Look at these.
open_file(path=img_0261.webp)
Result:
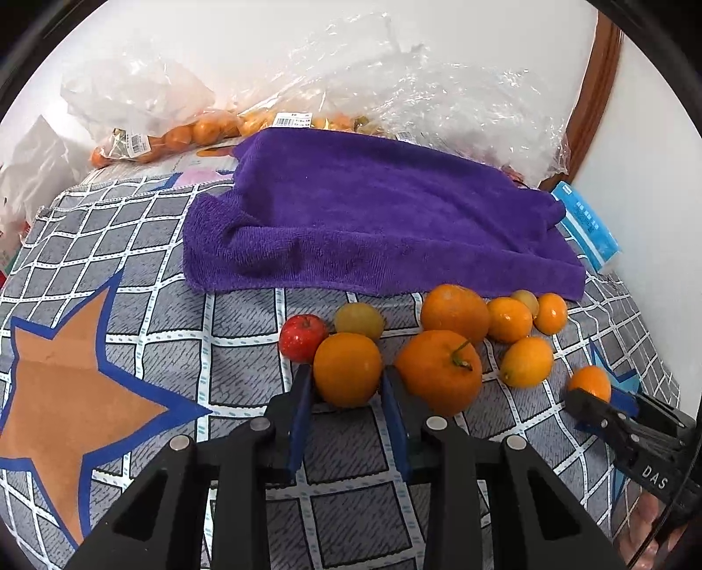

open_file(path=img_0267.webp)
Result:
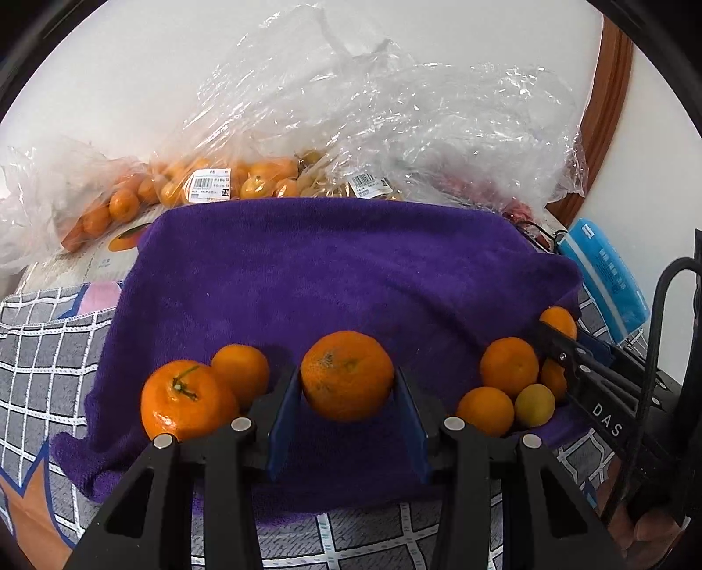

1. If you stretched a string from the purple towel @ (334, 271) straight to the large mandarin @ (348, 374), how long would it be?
Approximately 11.2 cm.
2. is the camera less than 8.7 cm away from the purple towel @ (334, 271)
No.
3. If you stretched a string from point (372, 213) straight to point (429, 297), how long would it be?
It comes to 8.8 cm.
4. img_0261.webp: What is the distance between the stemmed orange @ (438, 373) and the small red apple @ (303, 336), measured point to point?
I'd say 6.1 cm.
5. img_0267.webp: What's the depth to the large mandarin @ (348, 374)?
Close to 10.4 cm.
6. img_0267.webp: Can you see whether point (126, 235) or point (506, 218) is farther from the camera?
Point (506, 218) is the more distant one.
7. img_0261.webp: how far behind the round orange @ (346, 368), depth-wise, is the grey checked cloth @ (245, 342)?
Roughly 2.6 cm farther from the camera.
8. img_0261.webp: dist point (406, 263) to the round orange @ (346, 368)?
Around 7.7 cm.
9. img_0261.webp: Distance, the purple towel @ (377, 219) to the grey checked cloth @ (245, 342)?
Close to 14.6 cm.
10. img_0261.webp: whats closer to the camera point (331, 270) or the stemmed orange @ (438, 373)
The stemmed orange @ (438, 373) is nearer the lens.
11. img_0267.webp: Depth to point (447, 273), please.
About 22.2 cm from the camera.
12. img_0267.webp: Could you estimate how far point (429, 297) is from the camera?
Close to 19.5 cm.
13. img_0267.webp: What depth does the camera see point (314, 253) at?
That's 21.2 cm.
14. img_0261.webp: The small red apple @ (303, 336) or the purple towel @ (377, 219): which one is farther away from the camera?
The purple towel.
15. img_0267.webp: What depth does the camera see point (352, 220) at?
It's about 22.1 cm away.
